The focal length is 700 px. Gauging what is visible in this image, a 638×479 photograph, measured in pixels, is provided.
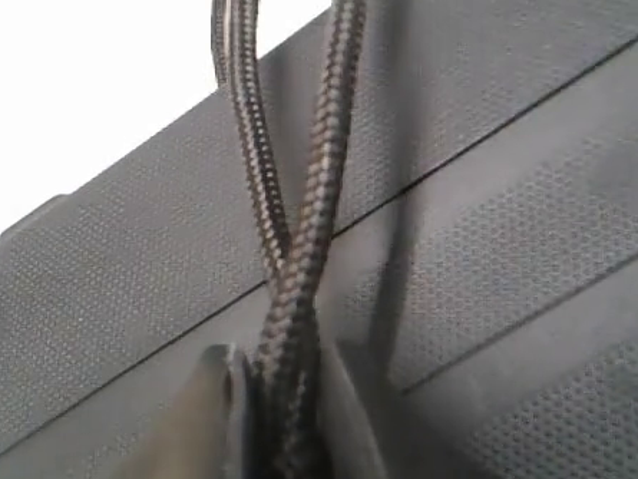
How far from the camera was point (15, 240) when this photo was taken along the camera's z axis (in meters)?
0.192

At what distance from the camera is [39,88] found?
1.023 ft

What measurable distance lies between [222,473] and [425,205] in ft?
0.278

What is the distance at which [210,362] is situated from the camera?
106mm

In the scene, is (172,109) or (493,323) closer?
(493,323)

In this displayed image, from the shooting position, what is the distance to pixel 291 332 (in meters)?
0.115

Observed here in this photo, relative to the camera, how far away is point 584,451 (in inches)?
4.81

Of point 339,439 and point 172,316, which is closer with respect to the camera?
point 339,439

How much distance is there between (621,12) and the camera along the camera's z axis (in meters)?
0.145

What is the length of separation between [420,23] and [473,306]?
0.068 meters

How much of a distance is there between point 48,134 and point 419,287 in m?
0.216

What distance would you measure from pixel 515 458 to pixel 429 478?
0.190 feet

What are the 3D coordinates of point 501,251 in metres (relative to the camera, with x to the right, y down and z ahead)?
(0.035, 0.002, 0.139)

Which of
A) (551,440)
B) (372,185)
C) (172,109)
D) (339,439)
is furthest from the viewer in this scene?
(172,109)

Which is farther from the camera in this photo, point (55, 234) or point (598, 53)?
point (55, 234)

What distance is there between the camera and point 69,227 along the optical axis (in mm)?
185

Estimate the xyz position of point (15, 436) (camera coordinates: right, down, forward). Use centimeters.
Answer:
(-7.5, 4.8, 17.1)

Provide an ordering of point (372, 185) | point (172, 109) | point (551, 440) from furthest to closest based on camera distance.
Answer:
point (172, 109)
point (372, 185)
point (551, 440)

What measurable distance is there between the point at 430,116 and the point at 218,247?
0.056m

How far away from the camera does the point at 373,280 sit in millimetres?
147

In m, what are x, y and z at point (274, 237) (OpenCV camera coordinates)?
(-0.009, 0.000, 0.134)

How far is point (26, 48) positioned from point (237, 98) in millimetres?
221

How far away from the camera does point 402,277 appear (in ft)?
0.474
